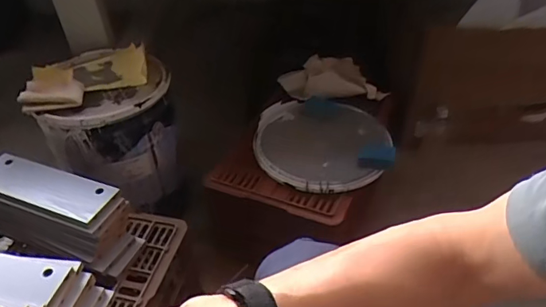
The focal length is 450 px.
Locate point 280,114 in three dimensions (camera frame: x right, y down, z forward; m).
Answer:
(0.017, -0.085, 0.989)

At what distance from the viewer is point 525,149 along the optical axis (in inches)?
47.48

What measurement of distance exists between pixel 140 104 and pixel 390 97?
21.36 inches

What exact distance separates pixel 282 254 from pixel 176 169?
58.6 centimetres

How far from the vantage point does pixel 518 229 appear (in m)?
0.306

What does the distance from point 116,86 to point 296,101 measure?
38.8 centimetres

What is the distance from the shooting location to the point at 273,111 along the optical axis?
0.984 metres

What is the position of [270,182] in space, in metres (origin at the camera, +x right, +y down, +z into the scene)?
(-0.005, 0.058, 0.881)

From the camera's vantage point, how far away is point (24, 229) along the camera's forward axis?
0.760 m

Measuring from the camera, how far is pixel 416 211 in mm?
1287

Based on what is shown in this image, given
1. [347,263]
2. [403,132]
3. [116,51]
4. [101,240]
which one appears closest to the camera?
[347,263]

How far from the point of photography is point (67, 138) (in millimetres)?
846

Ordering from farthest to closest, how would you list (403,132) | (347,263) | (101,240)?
(403,132)
(101,240)
(347,263)

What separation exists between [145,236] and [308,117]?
1.386 ft

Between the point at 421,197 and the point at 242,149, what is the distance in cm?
53.2

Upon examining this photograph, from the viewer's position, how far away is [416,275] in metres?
0.352

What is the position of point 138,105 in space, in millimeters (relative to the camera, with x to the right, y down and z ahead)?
(-255, -92, 849)

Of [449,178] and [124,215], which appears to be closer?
[124,215]

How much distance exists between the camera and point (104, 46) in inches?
39.05

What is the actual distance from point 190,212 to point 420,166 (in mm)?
620

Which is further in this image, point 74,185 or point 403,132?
point 403,132

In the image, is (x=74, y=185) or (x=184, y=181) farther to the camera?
(x=184, y=181)

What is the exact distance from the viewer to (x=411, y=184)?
1240 mm
